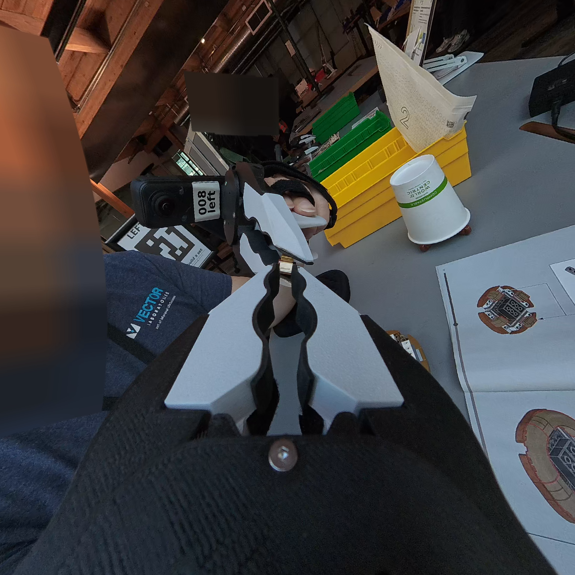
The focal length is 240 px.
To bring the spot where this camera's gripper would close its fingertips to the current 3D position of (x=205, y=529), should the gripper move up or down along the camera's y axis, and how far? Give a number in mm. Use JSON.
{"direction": "down", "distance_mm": 54}

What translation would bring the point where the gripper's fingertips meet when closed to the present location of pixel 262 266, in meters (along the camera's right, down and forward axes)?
(-0.018, -0.003, 0.031)

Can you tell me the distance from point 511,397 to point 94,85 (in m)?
6.224

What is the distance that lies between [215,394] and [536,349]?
300mm

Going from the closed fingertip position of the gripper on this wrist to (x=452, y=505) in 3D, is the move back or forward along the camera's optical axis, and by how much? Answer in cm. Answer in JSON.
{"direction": "back", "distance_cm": 11.0}

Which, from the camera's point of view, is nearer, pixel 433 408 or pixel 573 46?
pixel 433 408

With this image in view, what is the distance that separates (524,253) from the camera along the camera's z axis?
0.983ft

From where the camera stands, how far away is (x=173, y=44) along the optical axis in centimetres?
387.0

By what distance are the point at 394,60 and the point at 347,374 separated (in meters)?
0.569

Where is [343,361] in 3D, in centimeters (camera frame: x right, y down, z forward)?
(1.7, 2.3, 7.6)

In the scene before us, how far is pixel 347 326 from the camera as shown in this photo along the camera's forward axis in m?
0.089

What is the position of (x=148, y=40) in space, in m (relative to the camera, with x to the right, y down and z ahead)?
(-2.177, -3.876, 3.792)

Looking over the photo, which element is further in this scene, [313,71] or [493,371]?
[313,71]

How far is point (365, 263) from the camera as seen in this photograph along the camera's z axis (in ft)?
1.592

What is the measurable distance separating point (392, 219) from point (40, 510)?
63.4cm

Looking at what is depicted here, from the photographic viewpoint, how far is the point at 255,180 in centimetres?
18.3

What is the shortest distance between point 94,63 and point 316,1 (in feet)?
13.910

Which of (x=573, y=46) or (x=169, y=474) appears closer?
(x=169, y=474)

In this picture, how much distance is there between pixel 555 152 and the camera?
0.365 meters

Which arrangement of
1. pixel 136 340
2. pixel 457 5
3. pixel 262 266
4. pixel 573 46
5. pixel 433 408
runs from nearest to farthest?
pixel 433 408
pixel 262 266
pixel 136 340
pixel 573 46
pixel 457 5

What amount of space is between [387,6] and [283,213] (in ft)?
21.290

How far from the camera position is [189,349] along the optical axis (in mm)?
80

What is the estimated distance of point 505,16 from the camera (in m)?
2.752

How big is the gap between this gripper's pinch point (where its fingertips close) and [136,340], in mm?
301

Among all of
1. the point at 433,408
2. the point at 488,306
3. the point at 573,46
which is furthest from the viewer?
the point at 573,46

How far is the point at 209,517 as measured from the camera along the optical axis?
0.138 ft

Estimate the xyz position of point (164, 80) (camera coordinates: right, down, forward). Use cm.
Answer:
(-214.1, -360.1, 420.1)
